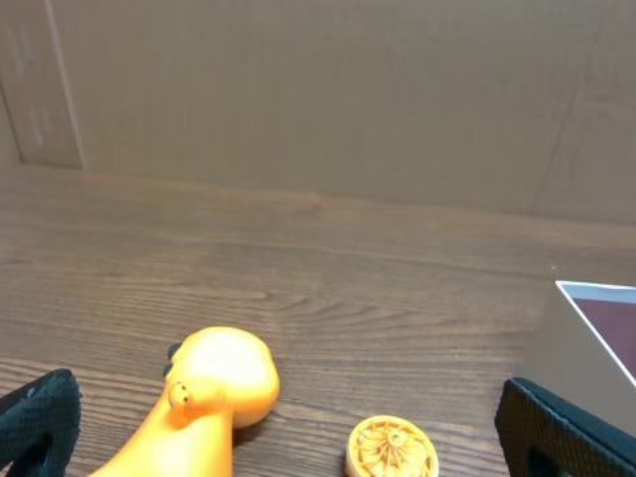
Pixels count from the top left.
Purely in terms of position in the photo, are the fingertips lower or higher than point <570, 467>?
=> higher
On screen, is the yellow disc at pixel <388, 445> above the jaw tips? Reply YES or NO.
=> NO
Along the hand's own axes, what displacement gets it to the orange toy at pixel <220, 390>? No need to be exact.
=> left by 4 cm, down by 10 cm, forward by 10 cm
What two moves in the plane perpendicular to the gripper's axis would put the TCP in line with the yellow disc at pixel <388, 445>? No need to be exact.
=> right by 6 cm, down by 14 cm
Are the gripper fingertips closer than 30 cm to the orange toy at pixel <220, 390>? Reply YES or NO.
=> YES
